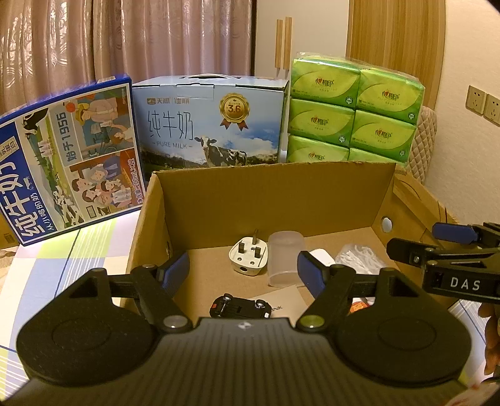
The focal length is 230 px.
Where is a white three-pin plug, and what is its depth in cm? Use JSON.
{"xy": [248, 255], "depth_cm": 28.8}
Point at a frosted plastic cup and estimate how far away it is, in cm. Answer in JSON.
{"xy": [286, 257], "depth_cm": 28.0}
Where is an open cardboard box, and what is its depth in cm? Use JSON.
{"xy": [266, 200], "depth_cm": 28.4}
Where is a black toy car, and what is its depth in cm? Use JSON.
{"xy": [240, 307], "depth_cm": 21.9}
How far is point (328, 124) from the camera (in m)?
0.417
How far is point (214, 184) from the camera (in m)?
0.259
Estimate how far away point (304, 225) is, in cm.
32.5
